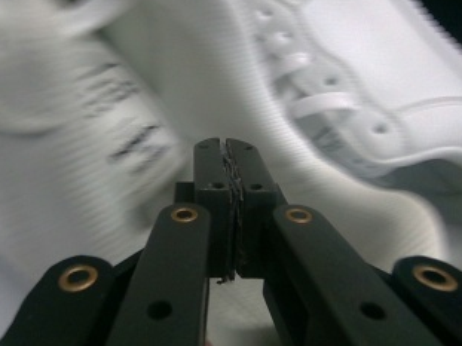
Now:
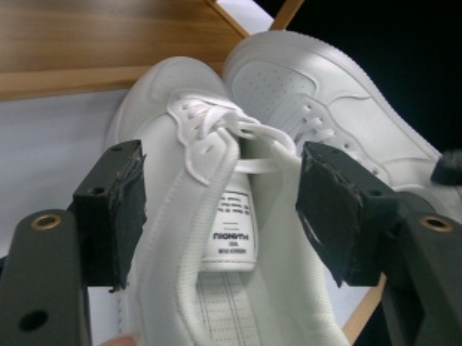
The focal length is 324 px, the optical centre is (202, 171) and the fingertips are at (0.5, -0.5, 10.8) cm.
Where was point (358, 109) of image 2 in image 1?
[356, 11]
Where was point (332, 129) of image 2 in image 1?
[305, 53]
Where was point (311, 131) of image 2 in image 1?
[269, 58]
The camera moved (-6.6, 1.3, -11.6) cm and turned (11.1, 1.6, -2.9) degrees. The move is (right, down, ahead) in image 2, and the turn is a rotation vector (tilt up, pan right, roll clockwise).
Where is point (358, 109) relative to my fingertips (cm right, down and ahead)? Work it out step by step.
In image 1: (356, 11)
Lens distortion: small
Without the rotation = (356, 11) rotated by (-11.1, -1.6, 2.9) degrees = (341, 91)
Parallax in y = 91 - 109 = -18 px
Pixels from centre = 91 - 171 = -80 px
Depth = (focal length × move down - pixels from centre × move ahead) / parallax = (324 × 1.3 - (-80) × (-11.6)) / (-18) = (421.2 - 928) / (-18) = -506.8 / (-18) = 28.2 cm
Right of the camera = (x - centre x) × depth / focal length = (358 - 202) × 28.2 / 324 = 13.6 cm
Down from the camera = (y - centre y) × depth / focal length = (109 - 171) × 28.2 / 324 = -5.4 cm
From the fingertips = (right, down, depth) - fingertips = (13.6, -5.4, 28.2) - (0.5, -0.5, 10.8) = (13.1, -4.9, 17.4) cm
Would the fingertips close on that exact spot? no
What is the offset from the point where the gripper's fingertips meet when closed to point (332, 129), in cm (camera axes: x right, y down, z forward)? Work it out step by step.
In image 1: (305, 53)
Lens distortion: small
Without the rotation = (305, 53) rotated by (-11.1, -1.6, 2.9) degrees = (294, 126)
Parallax in x = 294 - 332 = -38 px
Pixels from centre = 294 - 202 = 92 px
Depth = (focal length × move right - pixels from centre × move ahead) / parallax = (324 × (-6.6) - 92 × (-11.6)) / (-38) = (-2138.4 - (-1067.2)) / (-38) = -1071.2 / (-38) = 28.2 cm
Right of the camera = (x - centre x) × depth / focal length = (332 - 202) × 28.2 / 324 = 11.3 cm
Down from the camera = (y - centre y) × depth / focal length = (129 - 171) × 28.2 / 324 = -3.7 cm
From the fingertips = (right, down, depth) - fingertips = (11.3, -3.7, 28.2) - (0.5, -0.5, 10.8) = (10.8, -3.2, 17.4) cm
Would the fingertips close on that exact spot? no
